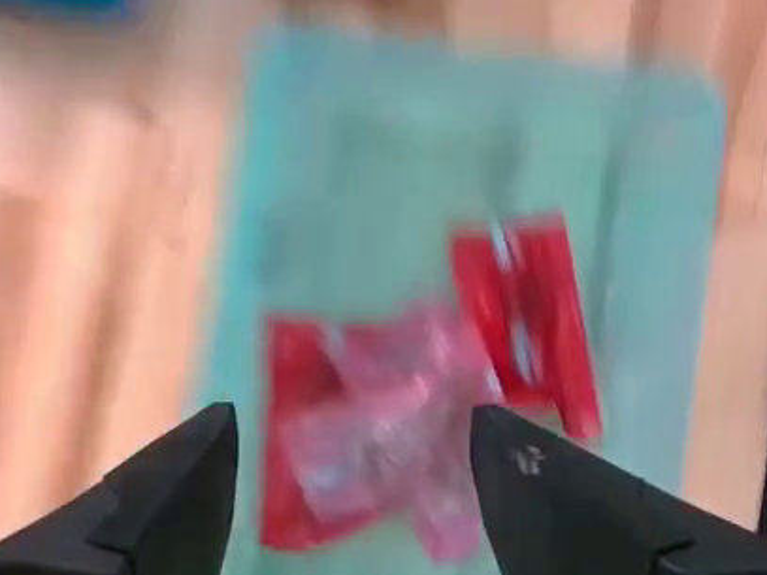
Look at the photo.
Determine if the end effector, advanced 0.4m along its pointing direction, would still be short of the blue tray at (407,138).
no
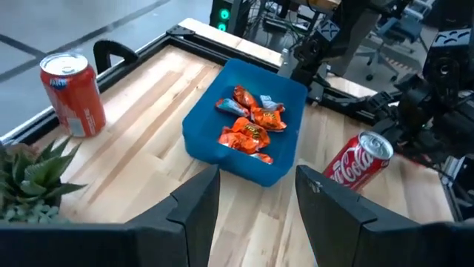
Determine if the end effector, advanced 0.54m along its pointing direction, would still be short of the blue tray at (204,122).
no
